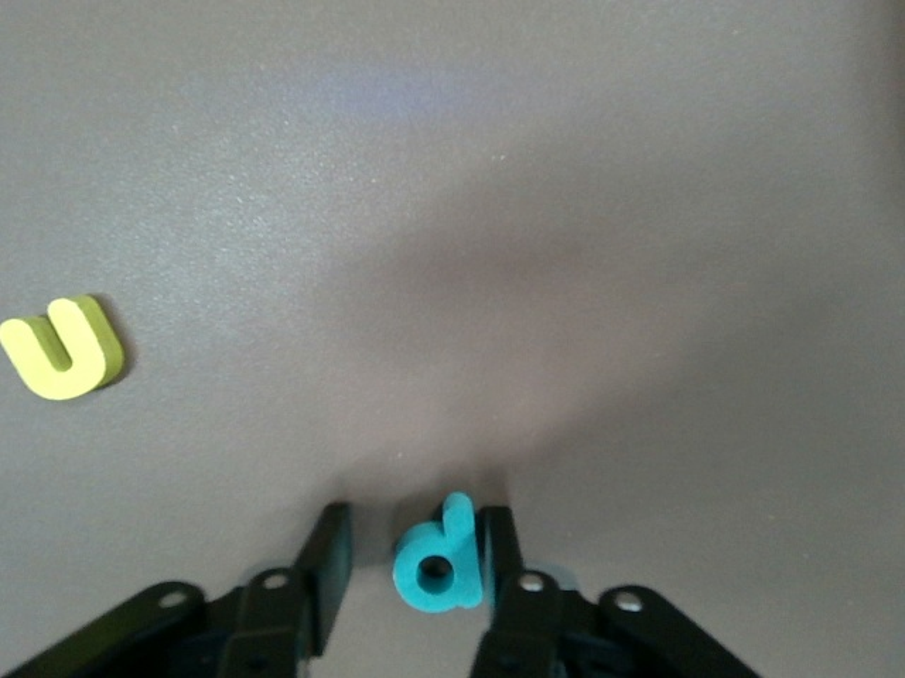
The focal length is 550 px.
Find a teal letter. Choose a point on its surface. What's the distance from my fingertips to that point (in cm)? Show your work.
Where the fingertips would meet: at (420, 540), depth: about 16.4 cm
Teal letter: at (431, 592), depth: about 15.1 cm
Forward = object depth - fingertip depth = 15.1 - 16.4 = -1.3 cm
Right of the fingertips: about 0.4 cm
Down from the fingertips: about 1.0 cm
Straight-line distance = sqrt(forward^2 + right^2 + down^2) = sqrt((-1.3)^2 + 0.4^2 + 1.0^2) = 1.7 cm
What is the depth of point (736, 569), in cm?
15.8
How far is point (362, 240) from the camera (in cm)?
14.1
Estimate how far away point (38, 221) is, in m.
0.141
